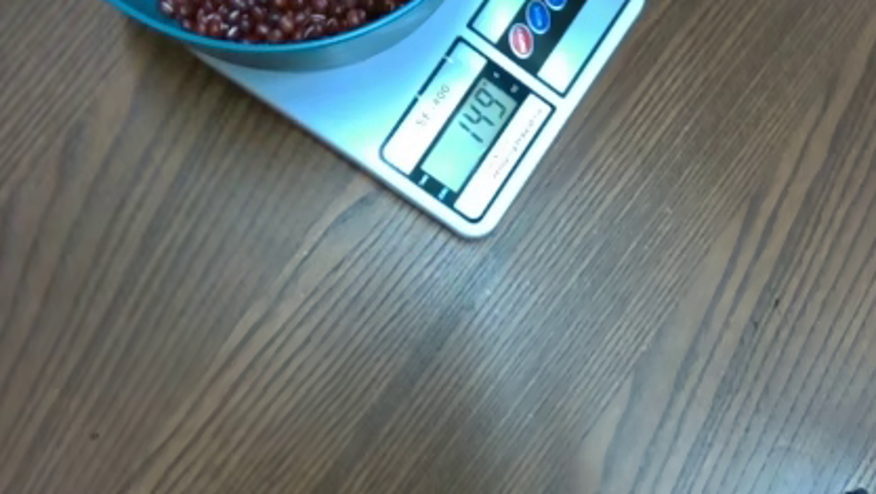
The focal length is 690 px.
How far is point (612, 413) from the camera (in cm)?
32.9
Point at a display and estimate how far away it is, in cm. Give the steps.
Pixel: (484, 114)
Edges: (439, 179), (500, 88)
Apparent size = √((500 - 439)² + (179 - 88)²) = 110 px
Real size ≈ 5.1 cm
Distance = focal length × real size / apparent size = 690 × 5.1 / 110 = 32.0 cm
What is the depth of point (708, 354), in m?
0.335
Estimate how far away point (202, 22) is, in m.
0.263
